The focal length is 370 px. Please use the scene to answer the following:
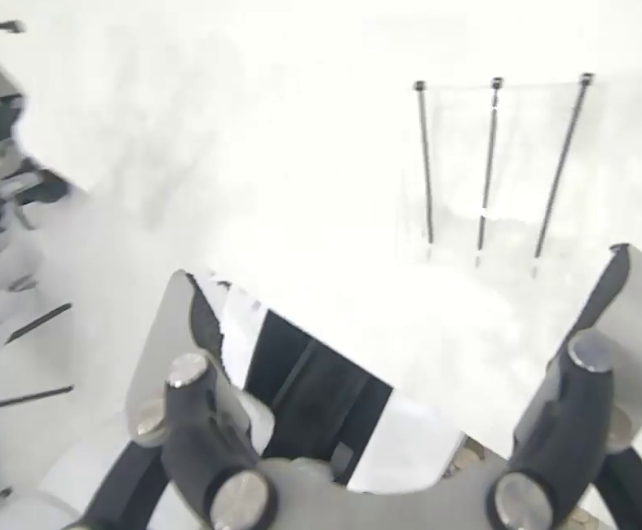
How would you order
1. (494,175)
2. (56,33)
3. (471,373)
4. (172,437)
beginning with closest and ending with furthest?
(172,437), (494,175), (471,373), (56,33)

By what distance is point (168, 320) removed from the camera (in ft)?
0.355

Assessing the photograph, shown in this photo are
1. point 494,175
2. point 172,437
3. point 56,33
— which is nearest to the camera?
point 172,437

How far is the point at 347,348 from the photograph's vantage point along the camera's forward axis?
295mm

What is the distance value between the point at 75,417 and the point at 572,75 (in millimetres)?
2698

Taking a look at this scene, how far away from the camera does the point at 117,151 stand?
0.414 metres

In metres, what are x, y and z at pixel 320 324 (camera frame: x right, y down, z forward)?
(0.003, 0.047, 0.307)

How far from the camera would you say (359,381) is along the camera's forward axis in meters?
0.725

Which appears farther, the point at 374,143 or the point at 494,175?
the point at 374,143

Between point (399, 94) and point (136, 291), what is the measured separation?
1.672m

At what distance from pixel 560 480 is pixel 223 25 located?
1.155 feet

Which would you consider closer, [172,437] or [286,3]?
[172,437]

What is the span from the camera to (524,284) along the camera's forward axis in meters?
0.201

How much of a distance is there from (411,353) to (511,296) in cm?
8.6

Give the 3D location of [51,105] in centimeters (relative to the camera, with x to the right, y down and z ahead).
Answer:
(-26.9, -17.0, 45.8)

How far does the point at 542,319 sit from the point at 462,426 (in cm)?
10.0

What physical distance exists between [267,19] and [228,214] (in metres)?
0.157

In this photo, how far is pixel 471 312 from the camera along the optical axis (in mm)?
226

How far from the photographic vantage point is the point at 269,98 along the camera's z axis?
0.295 metres

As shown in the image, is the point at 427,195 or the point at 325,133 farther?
the point at 325,133

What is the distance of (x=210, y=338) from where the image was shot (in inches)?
4.12

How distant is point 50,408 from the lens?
8.084 ft

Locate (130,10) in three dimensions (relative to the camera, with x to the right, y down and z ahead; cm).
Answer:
(-15.6, -22.1, 35.4)
